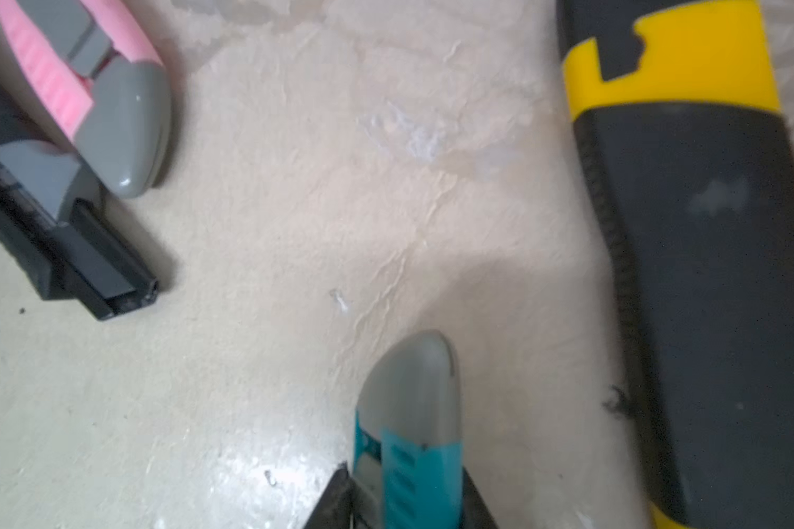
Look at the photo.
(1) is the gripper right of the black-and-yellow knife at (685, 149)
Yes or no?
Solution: No
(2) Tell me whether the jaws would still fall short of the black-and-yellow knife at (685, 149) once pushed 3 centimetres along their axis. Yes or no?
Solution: No
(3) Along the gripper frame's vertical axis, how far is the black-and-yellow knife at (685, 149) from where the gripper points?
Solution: Up: 8.0 centimetres
